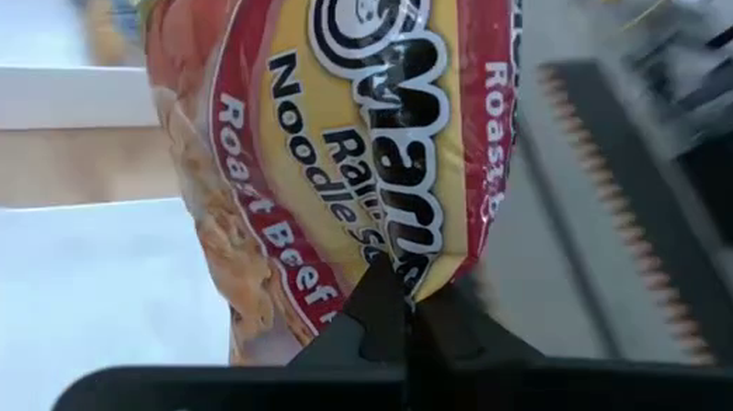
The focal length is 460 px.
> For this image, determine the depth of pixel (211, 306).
31.6 cm.
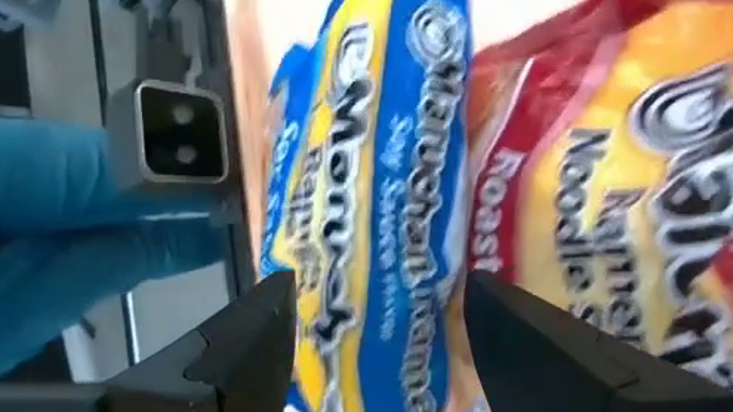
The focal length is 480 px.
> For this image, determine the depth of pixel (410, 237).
10.5 cm.
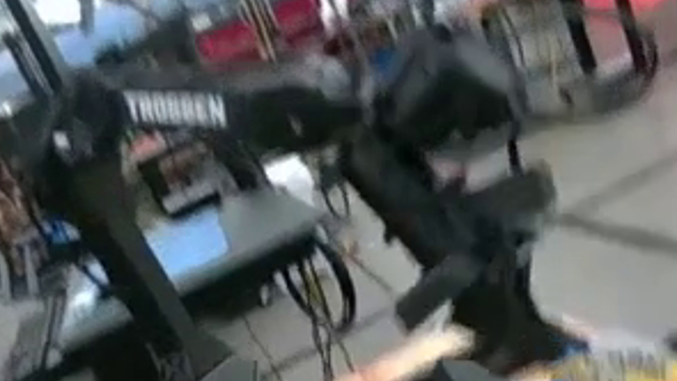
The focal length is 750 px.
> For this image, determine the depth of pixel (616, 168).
383.4 cm.
